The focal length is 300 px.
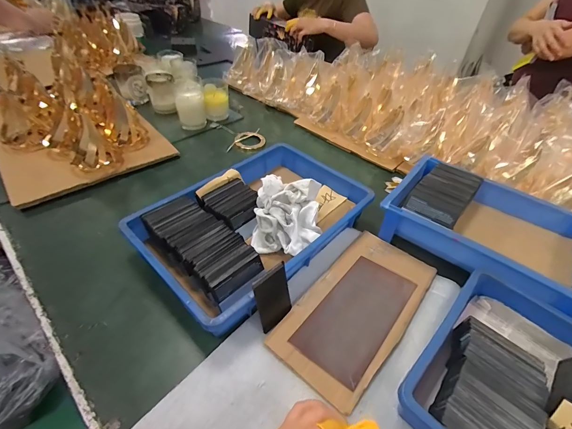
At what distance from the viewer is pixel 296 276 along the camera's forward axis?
46.7cm

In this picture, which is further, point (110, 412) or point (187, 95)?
point (187, 95)

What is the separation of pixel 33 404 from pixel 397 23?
191.2cm

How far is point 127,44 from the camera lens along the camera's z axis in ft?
3.15

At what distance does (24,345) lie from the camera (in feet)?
3.03

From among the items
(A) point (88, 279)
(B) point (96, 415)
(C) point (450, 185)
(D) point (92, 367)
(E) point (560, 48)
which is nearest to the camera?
(B) point (96, 415)

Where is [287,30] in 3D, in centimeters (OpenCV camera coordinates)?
(0.8, -70.0, 112.9)

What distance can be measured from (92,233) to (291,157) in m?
0.40

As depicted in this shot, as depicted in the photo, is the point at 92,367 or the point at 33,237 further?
the point at 33,237

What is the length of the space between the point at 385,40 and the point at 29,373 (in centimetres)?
185.2

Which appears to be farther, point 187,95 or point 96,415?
point 187,95

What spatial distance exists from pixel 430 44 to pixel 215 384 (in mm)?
1556

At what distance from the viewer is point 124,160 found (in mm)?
616

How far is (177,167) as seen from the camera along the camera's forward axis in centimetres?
66.7

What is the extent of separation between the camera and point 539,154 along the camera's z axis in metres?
0.57

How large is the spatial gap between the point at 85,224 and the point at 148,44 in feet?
3.24

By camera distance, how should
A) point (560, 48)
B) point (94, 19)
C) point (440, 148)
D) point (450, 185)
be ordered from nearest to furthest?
point (450, 185) → point (440, 148) → point (560, 48) → point (94, 19)

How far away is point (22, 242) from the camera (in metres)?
0.47

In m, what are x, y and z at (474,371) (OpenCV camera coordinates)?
(0.211, 0.175, 0.330)

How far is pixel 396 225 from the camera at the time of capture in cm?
50.6

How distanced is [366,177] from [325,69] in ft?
1.18

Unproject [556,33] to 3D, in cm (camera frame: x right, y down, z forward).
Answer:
(75.3, -50.4, 82.4)

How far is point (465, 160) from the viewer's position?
614 mm
